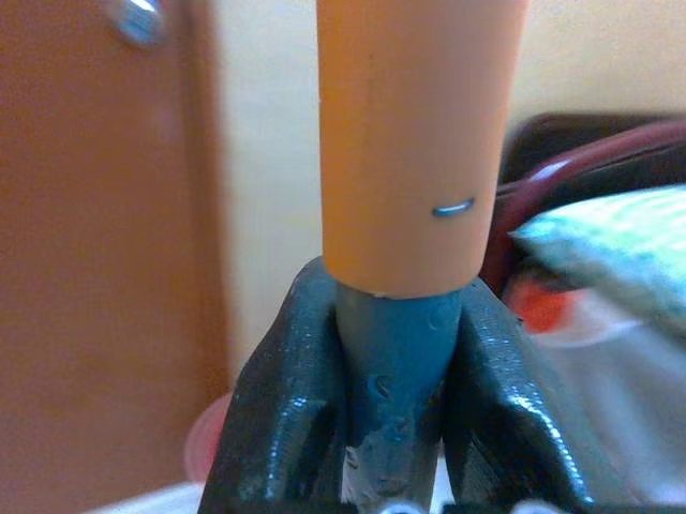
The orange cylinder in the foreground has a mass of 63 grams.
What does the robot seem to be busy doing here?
Gripping a handle-like object
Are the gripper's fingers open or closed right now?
The gripper is closed around an object.
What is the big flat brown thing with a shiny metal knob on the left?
A brown door
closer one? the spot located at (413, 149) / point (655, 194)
The spot located at (413, 149).
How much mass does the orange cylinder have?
63 grams
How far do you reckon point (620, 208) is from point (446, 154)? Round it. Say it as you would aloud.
Eighty-one centimetres.
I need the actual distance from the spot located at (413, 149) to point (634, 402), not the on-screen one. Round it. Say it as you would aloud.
Seventy-five centimetres.
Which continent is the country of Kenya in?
Africa
